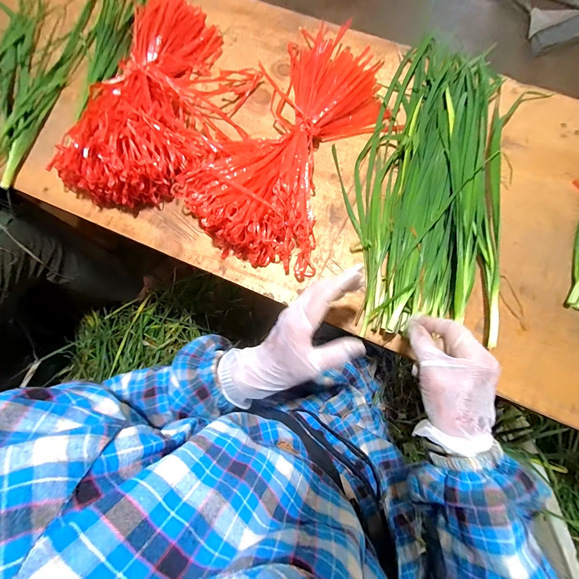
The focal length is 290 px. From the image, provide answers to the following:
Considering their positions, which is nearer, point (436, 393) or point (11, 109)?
point (436, 393)

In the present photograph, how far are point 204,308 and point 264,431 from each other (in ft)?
2.270

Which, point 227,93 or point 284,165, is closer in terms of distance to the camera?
point 284,165

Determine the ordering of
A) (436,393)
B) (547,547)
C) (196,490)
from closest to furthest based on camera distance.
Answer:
(196,490)
(436,393)
(547,547)

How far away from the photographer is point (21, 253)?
1.992ft

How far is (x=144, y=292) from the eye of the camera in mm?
903

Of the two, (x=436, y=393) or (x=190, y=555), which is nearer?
(x=190, y=555)

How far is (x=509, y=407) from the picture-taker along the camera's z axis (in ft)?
1.837

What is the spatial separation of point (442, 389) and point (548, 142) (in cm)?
41.9

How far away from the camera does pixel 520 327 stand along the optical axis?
37.2cm

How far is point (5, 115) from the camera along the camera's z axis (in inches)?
17.73

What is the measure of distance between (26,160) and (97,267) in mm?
585

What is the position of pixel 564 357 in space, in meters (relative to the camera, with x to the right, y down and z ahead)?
(0.343, 0.085, 0.362)

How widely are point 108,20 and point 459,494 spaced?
31.21 inches

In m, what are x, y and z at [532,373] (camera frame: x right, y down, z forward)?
(0.306, 0.105, 0.364)

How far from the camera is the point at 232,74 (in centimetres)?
44.9

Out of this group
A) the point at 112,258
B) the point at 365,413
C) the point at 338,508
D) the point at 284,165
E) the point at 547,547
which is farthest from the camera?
the point at 112,258

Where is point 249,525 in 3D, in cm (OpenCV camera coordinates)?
(-2.4, 14.1, 17.3)

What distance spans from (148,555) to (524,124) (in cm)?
62.4

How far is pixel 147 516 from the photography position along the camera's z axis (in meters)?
0.142

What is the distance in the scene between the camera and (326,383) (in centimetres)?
41.8

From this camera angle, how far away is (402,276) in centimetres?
34.4

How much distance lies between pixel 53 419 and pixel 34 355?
2.648ft
